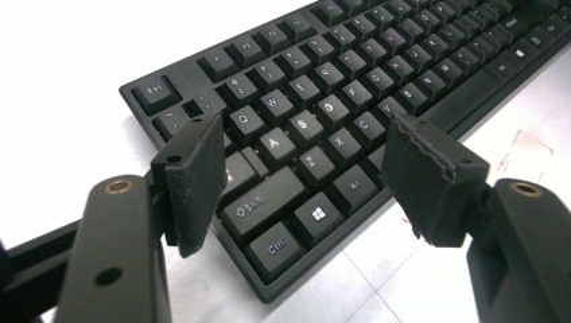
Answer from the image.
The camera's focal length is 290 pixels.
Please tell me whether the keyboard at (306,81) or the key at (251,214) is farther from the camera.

The keyboard.

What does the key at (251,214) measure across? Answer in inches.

0.7 in.

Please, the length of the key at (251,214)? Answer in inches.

1.5 in.

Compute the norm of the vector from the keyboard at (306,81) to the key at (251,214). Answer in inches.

3.1 in.

